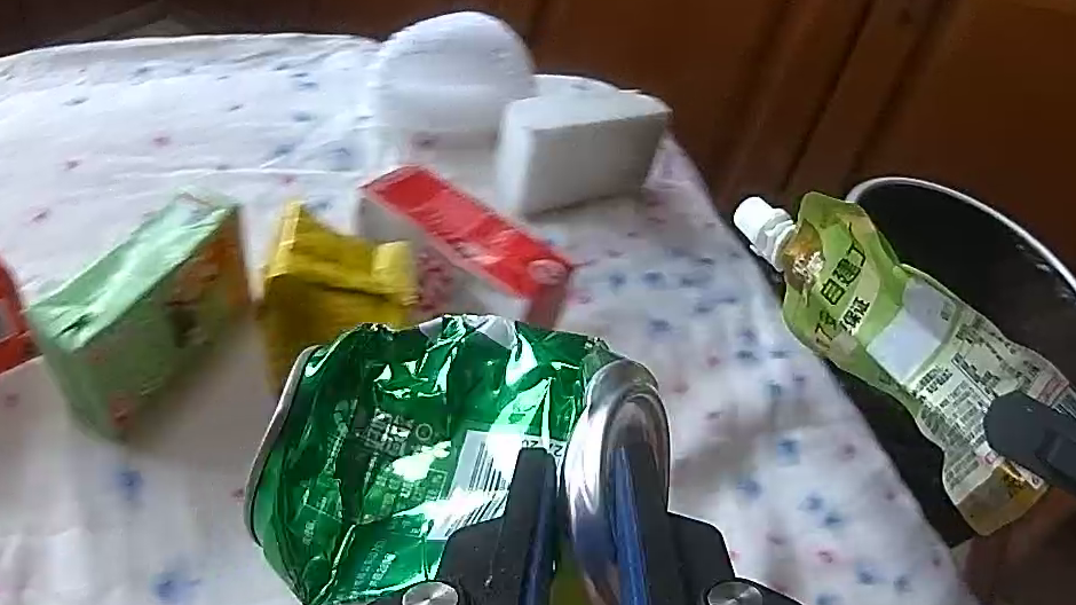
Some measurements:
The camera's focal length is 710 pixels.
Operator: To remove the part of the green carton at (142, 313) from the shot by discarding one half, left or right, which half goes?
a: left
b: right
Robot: a: left
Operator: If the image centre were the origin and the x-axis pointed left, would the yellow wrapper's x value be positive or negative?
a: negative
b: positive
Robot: b: positive
